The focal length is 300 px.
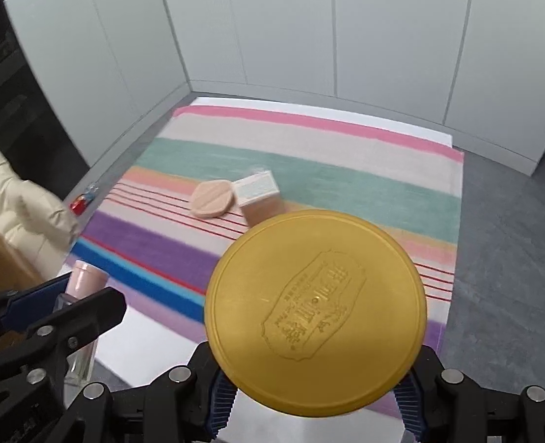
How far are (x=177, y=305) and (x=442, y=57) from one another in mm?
1088

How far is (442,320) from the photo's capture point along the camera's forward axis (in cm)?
28.4

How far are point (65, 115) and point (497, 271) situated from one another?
5.745ft

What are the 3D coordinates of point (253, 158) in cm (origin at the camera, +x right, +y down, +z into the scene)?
(-3.2, -10.2, 48.8)

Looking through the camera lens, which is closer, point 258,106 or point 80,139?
point 258,106

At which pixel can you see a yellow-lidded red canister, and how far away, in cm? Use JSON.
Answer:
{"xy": [316, 313], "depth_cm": 7.1}

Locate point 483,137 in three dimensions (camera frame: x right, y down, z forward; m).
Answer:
(0.822, -0.351, 0.957)

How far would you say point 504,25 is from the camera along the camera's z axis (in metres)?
0.591

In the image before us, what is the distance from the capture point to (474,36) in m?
0.691

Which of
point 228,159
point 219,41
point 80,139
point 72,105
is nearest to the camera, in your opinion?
point 228,159

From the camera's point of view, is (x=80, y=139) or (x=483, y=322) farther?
(x=80, y=139)

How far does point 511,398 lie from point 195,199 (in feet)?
1.394

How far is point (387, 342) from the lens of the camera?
65mm

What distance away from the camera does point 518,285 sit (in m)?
0.691

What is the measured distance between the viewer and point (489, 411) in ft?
0.174

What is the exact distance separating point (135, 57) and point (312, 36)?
86.2 centimetres

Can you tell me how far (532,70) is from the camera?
62.9 cm

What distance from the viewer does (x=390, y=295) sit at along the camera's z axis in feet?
0.232
